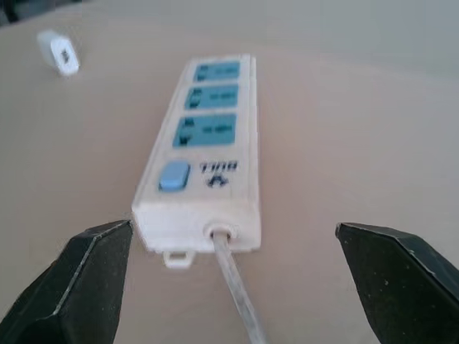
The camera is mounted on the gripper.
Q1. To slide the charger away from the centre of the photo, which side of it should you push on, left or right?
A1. Right

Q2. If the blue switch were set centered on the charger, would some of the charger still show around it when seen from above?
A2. Yes

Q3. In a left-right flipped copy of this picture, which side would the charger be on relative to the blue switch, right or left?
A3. Right

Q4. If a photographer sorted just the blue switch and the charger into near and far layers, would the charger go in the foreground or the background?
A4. The background

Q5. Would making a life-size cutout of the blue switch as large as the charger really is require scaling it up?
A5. Yes

